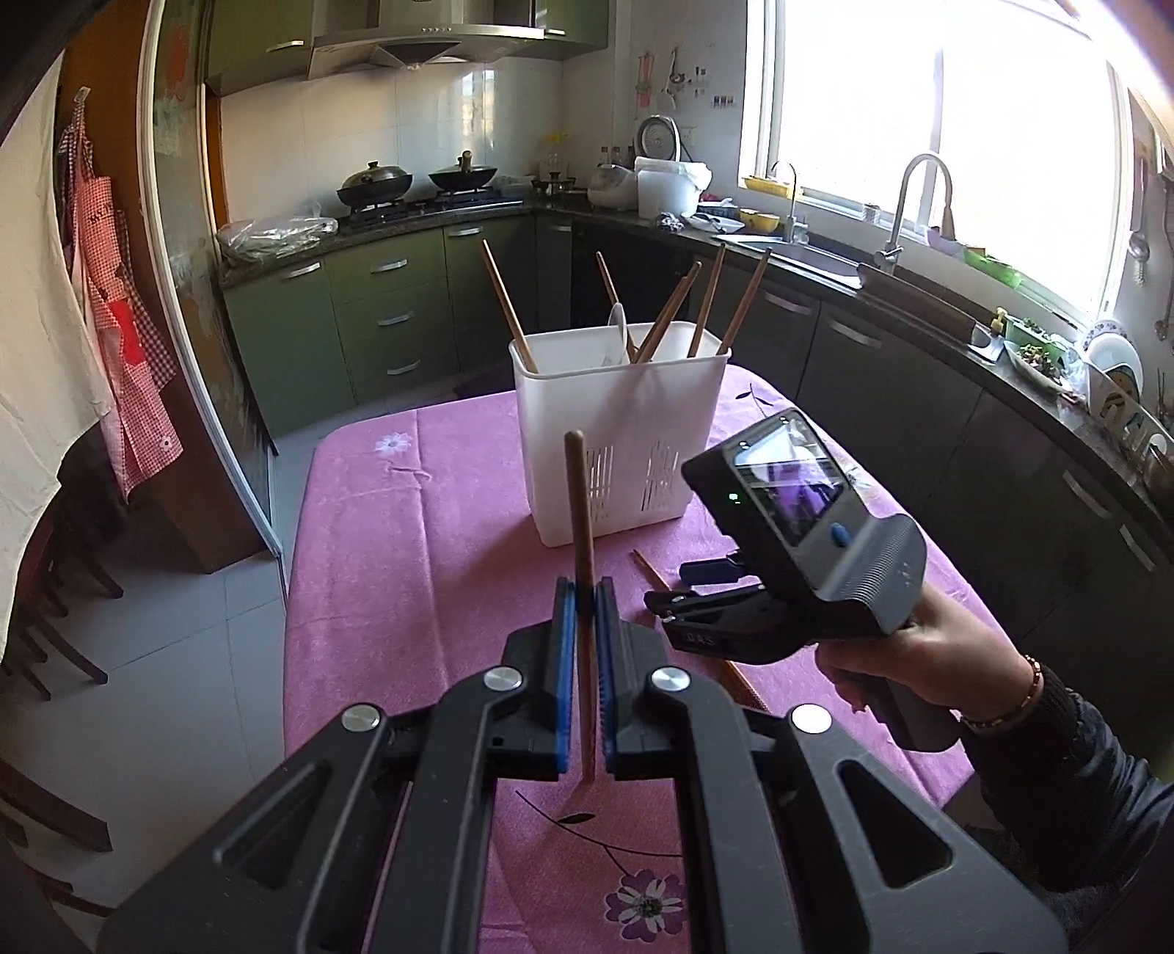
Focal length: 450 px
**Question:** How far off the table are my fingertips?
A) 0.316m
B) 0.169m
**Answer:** B)

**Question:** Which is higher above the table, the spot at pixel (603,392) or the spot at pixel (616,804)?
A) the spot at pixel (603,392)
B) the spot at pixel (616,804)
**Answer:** A)

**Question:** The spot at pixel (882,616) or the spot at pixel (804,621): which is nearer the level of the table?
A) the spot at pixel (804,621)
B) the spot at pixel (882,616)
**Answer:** A)

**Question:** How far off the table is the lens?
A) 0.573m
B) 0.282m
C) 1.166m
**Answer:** B)

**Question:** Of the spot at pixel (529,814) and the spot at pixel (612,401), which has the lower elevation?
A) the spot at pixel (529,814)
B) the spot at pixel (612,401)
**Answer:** A)

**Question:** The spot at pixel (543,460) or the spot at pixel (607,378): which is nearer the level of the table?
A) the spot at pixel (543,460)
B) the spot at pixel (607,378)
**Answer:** A)

